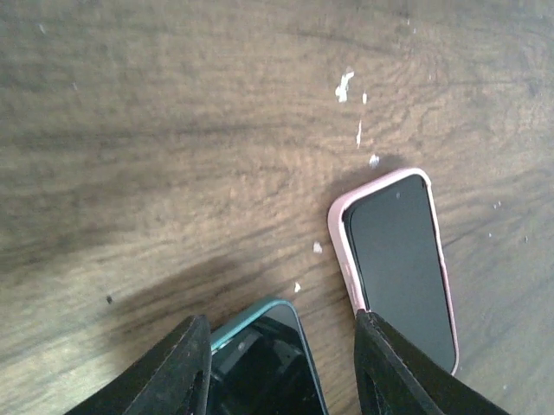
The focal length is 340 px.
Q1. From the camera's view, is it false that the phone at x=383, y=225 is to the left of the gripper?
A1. Yes.

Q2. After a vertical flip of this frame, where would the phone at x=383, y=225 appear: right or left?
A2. Right.

